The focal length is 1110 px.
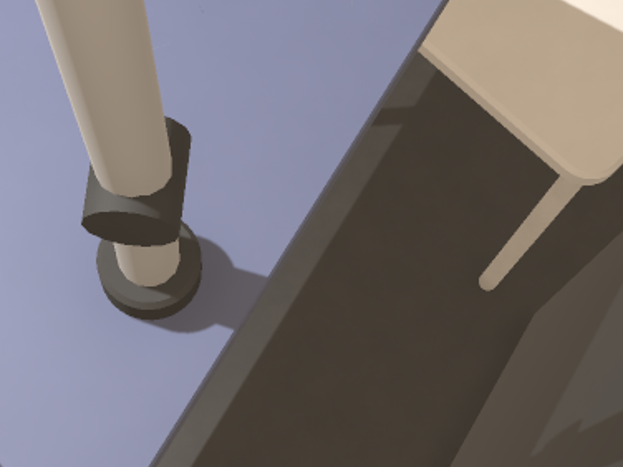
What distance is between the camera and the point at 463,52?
135.2 centimetres

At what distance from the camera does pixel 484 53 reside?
1354mm

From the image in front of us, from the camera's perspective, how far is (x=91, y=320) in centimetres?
78.1

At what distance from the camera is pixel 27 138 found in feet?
2.703
